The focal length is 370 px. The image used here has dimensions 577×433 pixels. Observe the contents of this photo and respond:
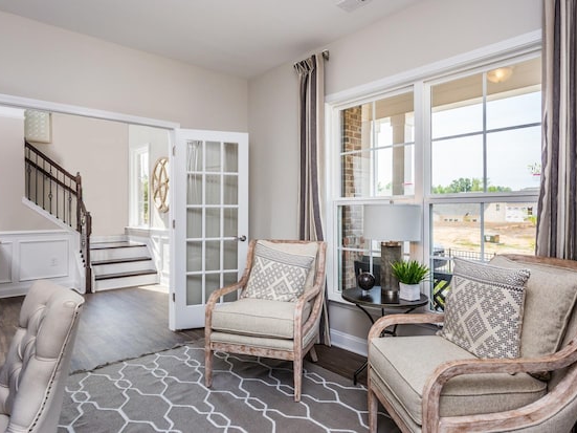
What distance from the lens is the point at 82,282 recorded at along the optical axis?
5547mm

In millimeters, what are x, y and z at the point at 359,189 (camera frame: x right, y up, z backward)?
(633, 242, -3294)

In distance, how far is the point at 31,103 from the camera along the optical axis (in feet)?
9.56

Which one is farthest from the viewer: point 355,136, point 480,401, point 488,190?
point 355,136

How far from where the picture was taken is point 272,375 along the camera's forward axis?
2.68m

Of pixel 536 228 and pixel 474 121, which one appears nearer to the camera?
pixel 536 228

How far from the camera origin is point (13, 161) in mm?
5466

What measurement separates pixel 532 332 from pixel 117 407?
2.27m

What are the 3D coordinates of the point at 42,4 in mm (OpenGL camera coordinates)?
(-1816, 1560, -2733)

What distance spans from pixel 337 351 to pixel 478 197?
1.69 meters

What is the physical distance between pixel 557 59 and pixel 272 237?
110 inches

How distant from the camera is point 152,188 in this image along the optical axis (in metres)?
6.52

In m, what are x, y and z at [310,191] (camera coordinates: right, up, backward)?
(0.20, 0.23, -3.38)

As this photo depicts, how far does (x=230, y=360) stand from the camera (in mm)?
2956

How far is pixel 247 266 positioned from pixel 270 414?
1242 millimetres

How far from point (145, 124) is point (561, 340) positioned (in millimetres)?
3494

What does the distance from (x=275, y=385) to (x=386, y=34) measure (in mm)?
2754

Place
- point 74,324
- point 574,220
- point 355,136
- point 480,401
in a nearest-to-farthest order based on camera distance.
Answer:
1. point 74,324
2. point 480,401
3. point 574,220
4. point 355,136

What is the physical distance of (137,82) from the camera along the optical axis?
351cm

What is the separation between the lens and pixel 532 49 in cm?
222

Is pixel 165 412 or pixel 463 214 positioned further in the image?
pixel 463 214

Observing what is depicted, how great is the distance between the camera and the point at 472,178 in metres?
2.53

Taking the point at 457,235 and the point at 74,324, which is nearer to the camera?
the point at 74,324
